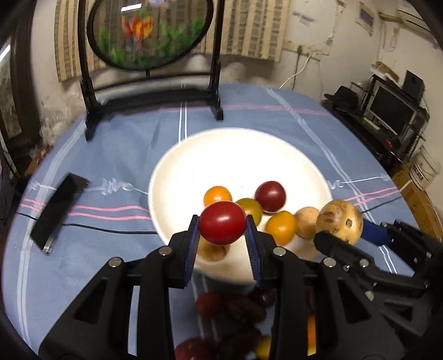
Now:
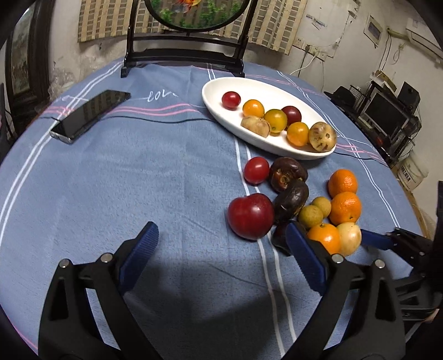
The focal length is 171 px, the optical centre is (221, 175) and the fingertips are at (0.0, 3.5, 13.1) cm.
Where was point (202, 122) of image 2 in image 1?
[151, 237]
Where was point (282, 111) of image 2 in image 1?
[255, 200]
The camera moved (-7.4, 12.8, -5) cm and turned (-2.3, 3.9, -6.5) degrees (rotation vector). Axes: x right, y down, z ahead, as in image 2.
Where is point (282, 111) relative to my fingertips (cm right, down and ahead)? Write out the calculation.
Match in image 1: (255, 200)
Lens distortion: too large to triangulate
Depth ≈ 24.1 cm
Right of the camera ≈ 9.5 cm
Down from the camera ≈ -10.0 cm
From the fingertips = (right, down, depth) - fingertips = (9.5, -10.0, 24.1) - (0.0, 3.5, 13.1) = (9.5, -13.5, 11.0) cm
Between the fingers? no
